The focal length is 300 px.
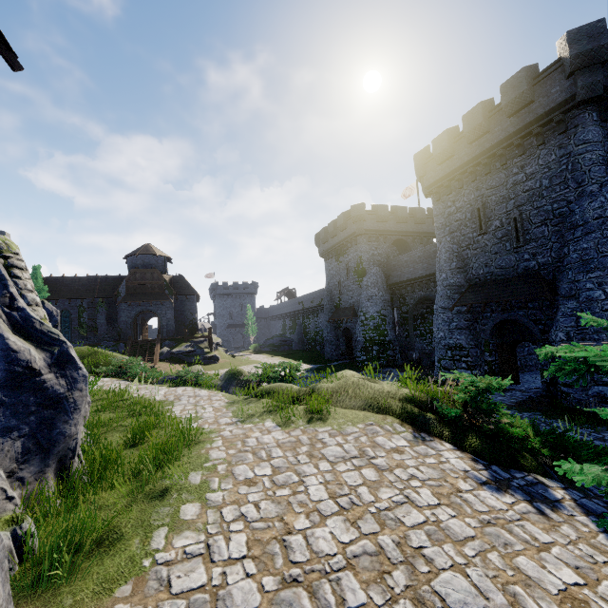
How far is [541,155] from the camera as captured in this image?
52.2ft

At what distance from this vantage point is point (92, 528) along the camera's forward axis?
11.0ft

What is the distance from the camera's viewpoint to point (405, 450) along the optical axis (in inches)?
227

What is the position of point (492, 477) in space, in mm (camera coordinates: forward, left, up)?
(5242, -3252, -2990)

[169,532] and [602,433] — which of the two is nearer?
[169,532]

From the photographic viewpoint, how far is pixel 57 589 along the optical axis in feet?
9.20

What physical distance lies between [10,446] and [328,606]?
3883 millimetres

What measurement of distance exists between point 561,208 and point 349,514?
18.2 m

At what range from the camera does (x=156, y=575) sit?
3086 millimetres

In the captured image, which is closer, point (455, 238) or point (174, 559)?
point (174, 559)

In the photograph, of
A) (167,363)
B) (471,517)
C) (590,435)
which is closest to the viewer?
(471,517)

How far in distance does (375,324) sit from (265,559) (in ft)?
93.3

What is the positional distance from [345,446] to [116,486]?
3774mm

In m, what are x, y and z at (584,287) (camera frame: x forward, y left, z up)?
(13.79, -12.73, 0.75)

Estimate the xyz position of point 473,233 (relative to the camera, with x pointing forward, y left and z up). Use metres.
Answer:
(19.88, -11.09, 4.63)

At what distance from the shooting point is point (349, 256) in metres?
35.1

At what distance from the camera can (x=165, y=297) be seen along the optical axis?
39188 millimetres

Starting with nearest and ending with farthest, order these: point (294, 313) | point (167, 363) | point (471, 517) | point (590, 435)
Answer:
1. point (471, 517)
2. point (590, 435)
3. point (167, 363)
4. point (294, 313)

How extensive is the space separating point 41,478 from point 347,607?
152 inches

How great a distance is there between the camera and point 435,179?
72.2 feet

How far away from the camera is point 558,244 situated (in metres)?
15.4

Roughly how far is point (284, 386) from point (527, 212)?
16520 millimetres

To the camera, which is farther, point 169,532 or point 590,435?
point 590,435
